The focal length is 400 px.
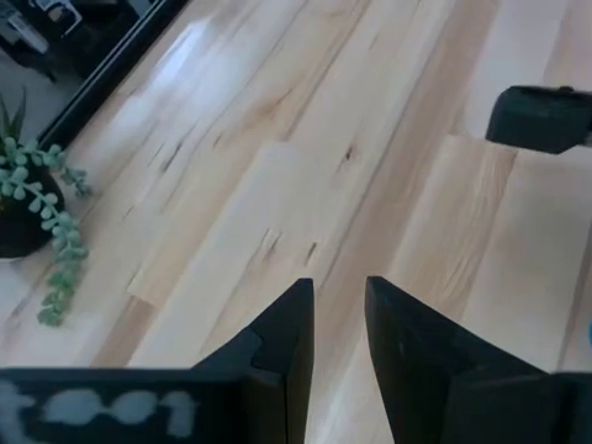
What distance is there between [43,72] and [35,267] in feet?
8.918

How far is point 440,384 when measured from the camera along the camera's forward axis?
60mm

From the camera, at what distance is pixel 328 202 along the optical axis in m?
0.263

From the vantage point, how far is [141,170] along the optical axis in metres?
0.351

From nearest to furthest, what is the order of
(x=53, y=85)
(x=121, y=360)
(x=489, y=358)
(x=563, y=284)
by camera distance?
(x=489, y=358) → (x=563, y=284) → (x=121, y=360) → (x=53, y=85)

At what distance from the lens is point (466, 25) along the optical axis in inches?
11.90

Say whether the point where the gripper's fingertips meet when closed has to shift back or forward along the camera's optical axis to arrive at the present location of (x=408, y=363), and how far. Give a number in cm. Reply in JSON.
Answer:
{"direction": "back", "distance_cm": 3.6}

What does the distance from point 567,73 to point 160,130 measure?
0.322 metres

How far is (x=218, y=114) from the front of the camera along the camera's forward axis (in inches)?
13.91

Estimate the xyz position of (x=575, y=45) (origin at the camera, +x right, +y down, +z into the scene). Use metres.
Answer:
(0.184, -0.117, 0.257)

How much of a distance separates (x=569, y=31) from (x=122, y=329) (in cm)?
36.3

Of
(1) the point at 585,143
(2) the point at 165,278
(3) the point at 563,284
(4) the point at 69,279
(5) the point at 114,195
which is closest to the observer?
(1) the point at 585,143

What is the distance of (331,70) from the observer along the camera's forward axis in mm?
330

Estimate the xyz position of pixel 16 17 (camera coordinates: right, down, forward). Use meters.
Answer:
(-1.443, -1.055, 2.093)

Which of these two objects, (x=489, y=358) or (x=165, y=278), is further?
(x=165, y=278)

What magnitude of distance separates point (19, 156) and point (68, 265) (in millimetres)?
91

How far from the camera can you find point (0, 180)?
0.296m

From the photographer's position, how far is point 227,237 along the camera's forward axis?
278 mm

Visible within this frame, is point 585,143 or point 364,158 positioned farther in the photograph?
point 364,158

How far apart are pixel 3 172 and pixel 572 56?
0.404m

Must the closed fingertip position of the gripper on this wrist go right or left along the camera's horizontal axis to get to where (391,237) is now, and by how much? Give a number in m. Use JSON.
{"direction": "right", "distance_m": 0.043}

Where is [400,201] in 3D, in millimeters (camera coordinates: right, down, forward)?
(64, -12, 244)

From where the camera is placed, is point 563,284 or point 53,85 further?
point 53,85

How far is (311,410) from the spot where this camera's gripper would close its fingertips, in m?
0.119

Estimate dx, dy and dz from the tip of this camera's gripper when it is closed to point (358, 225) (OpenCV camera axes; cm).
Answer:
(2.6, -1.8, 13.7)

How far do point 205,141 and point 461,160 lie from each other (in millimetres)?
206

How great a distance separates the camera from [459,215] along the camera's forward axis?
0.740ft
